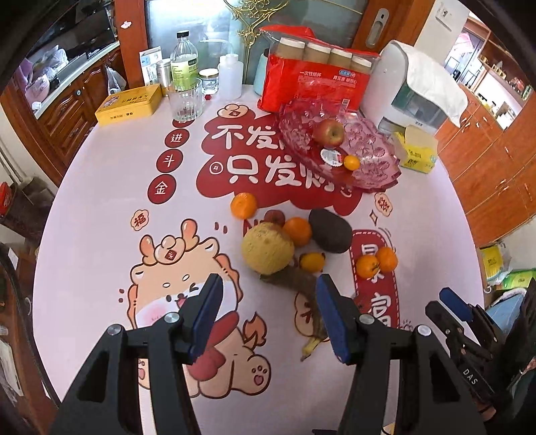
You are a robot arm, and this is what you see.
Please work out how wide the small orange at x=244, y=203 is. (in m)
0.041 m
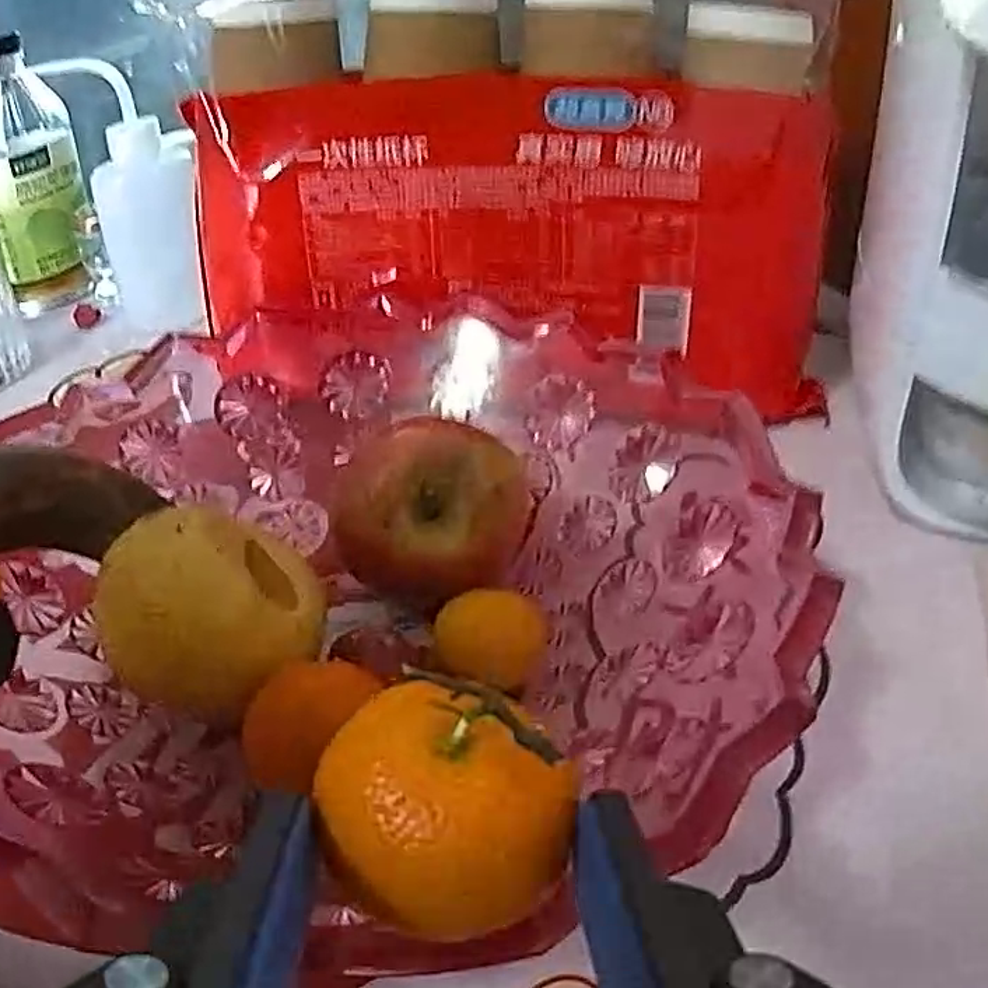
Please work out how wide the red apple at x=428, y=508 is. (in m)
0.063 m
